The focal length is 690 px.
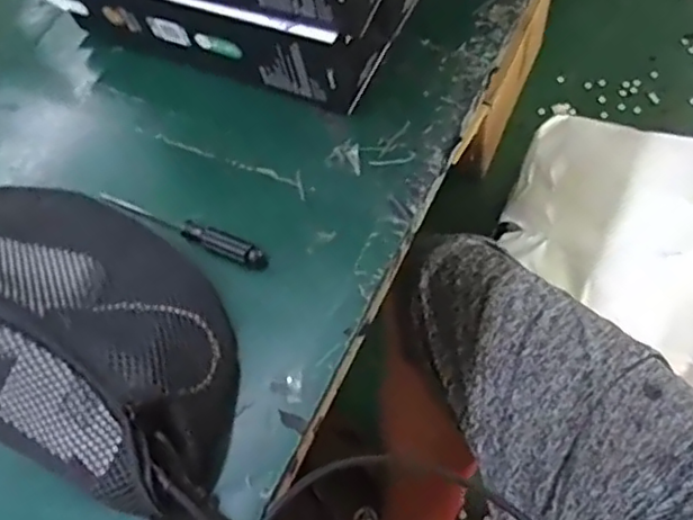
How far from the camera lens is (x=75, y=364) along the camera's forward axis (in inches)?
13.66

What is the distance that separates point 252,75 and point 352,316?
0.197 m

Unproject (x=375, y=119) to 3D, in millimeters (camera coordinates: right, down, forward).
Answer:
(20, -98, 485)

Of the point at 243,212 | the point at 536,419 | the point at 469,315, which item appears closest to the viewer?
the point at 243,212

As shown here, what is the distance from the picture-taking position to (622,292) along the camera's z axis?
0.965 metres

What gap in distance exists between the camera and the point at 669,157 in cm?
107.2

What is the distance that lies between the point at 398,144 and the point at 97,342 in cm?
23.5

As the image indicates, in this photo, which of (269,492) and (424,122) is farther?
(424,122)

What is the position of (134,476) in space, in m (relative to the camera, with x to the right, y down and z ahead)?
(-0.106, 0.108, 0.348)

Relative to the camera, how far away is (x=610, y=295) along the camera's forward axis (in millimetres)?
965

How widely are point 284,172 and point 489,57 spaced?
0.564 ft

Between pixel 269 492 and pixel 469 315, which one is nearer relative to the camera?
pixel 269 492

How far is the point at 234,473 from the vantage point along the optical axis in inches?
15.15

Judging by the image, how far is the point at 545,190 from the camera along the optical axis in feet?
3.571

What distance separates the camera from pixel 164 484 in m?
0.352

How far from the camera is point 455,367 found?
0.620 metres

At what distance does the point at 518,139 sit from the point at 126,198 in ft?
3.580

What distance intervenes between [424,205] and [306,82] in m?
0.119

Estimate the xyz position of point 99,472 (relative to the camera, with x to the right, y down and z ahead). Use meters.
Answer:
(-0.125, 0.107, 0.351)

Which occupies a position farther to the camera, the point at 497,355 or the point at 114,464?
the point at 497,355

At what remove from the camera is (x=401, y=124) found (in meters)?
0.480

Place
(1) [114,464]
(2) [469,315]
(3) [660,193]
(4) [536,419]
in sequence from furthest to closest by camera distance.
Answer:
(3) [660,193]
(2) [469,315]
(4) [536,419]
(1) [114,464]

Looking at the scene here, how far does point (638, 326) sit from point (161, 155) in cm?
72.5
